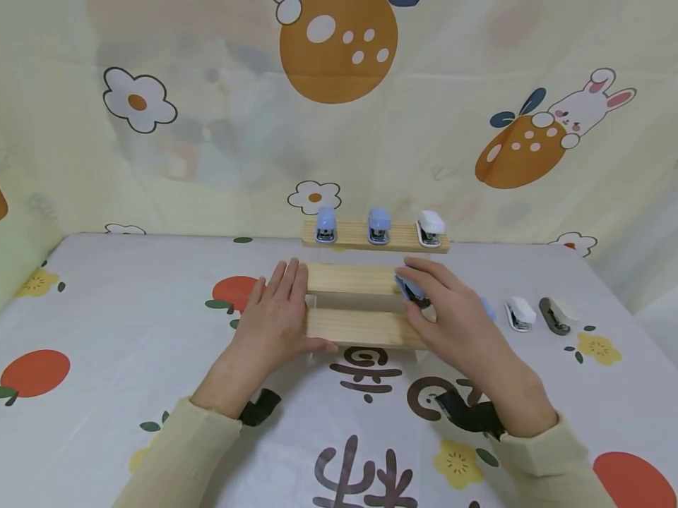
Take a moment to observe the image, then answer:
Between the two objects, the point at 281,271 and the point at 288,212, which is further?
the point at 288,212

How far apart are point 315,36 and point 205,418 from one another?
0.444 m

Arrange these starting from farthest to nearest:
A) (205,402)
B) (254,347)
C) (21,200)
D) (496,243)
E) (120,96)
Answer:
(496,243)
(21,200)
(120,96)
(254,347)
(205,402)

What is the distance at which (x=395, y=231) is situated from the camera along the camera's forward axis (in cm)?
50.1

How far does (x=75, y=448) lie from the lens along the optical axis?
375 millimetres

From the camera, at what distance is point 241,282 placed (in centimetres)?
59.0

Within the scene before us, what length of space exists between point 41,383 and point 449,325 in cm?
51.3

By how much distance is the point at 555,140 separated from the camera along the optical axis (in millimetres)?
541

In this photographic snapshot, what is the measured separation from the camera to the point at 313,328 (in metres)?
0.459

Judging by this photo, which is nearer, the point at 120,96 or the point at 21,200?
the point at 120,96

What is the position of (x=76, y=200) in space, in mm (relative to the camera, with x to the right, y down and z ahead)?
(-452, -102, 567)

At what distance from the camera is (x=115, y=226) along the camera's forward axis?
2.091 ft

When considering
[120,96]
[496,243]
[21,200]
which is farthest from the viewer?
[496,243]

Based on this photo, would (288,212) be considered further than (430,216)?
Yes

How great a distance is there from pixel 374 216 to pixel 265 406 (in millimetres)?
286

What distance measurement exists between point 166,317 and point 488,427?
44.8 centimetres

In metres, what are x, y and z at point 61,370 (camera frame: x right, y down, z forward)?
(-0.373, 0.174, 0.439)

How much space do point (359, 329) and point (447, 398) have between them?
5.51 inches

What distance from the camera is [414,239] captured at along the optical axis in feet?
1.583

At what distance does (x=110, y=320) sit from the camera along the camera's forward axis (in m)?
0.501

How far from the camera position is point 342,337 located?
454 mm

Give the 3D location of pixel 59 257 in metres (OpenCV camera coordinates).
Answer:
(-0.498, 0.008, 0.584)

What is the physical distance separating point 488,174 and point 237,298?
18.51 inches
